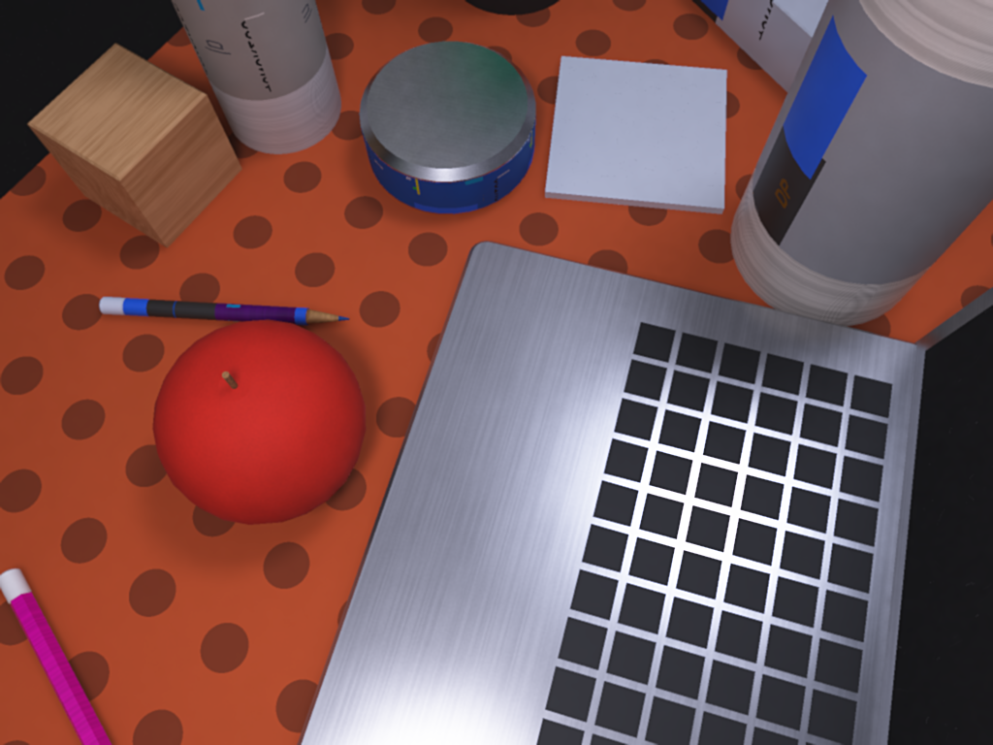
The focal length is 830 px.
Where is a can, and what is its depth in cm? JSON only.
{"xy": [449, 126], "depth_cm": 39.0}
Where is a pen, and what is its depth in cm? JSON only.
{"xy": [212, 310], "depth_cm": 38.4}
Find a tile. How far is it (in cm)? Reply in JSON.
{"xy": [639, 135], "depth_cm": 42.4}
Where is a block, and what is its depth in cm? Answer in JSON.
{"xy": [139, 144], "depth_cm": 36.2}
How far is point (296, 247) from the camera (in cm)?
40.6
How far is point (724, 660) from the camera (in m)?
0.317
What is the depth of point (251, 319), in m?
0.384
